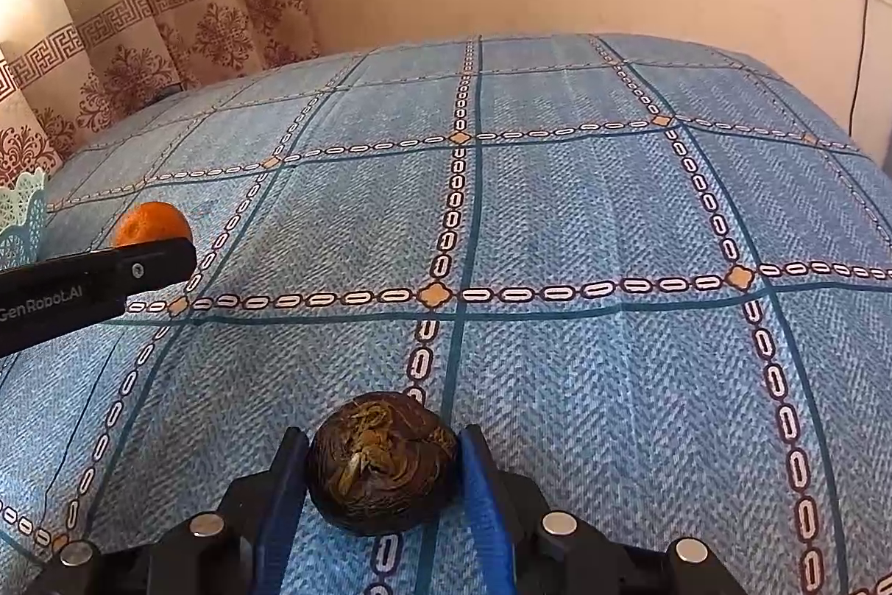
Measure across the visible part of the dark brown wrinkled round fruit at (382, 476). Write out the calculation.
True span ≈ 3.8 cm
Opposite edges: (376, 391), (387, 534)
Span in the image = √((387 - 376)² + (534 - 391)²) = 143 px
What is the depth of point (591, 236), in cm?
17.7
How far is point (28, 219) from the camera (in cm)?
23.6
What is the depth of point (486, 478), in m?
0.095
